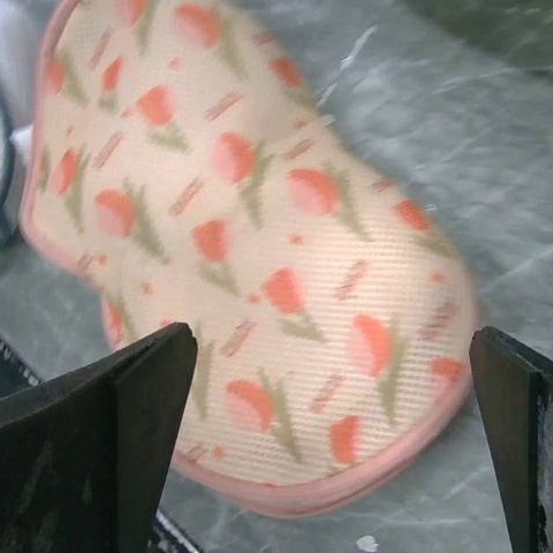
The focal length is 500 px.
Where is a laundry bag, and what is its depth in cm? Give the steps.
Location: (207, 206)
Endpoints: (104, 318), (357, 157)
Size in the image = √((357 - 104)² + (318 - 157)²) = 300 px
True size ≈ 16.1 cm
Depth = focal length × true size / size in the image = 500 × 16.1 / 300 = 26.8 cm
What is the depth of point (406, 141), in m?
0.288
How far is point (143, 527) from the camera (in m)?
0.113
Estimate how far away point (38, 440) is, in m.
0.075
